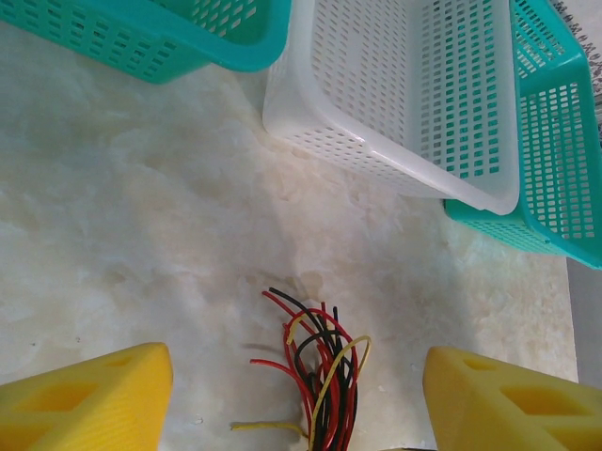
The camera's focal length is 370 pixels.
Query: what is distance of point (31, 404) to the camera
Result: Around 0.066 metres.
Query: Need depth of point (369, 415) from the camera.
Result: Depth: 0.331 metres.
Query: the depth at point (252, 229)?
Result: Somewhere near 0.293 metres.
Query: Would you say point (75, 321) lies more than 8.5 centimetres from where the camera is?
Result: yes
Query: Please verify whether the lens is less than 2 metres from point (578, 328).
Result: yes
